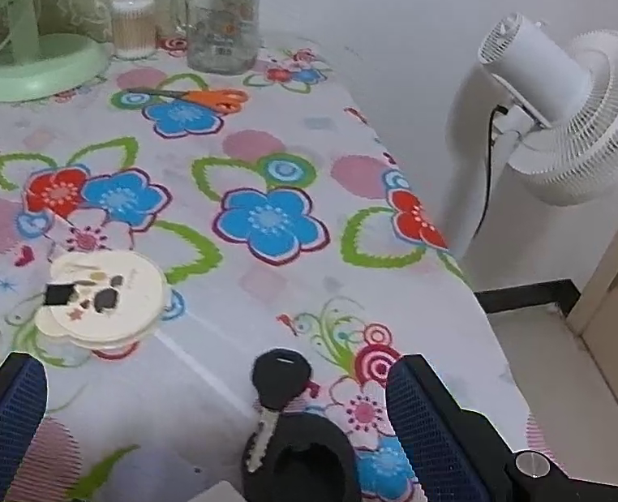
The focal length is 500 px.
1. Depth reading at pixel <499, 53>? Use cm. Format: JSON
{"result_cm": 59}
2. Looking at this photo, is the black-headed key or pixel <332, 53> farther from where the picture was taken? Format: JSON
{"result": "pixel <332, 53>"}
